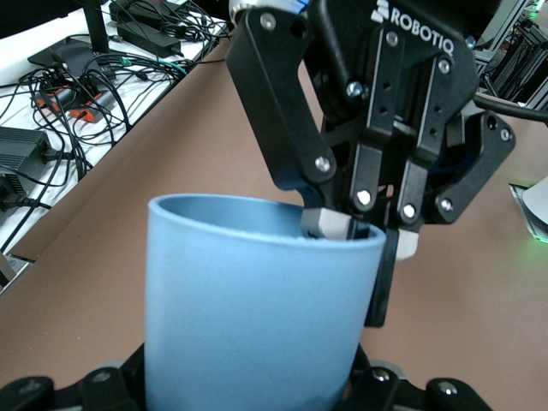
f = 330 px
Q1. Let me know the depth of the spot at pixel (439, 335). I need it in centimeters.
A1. Estimated at 51.3cm.

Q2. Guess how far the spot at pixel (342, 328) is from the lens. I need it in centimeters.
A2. Around 9.8cm.

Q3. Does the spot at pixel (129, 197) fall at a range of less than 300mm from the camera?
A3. no

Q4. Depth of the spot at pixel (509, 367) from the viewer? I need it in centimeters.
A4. Looks like 49.7cm.

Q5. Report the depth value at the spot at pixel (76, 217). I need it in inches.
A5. Maybe 21.3in.

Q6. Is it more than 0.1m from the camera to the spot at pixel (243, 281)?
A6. no

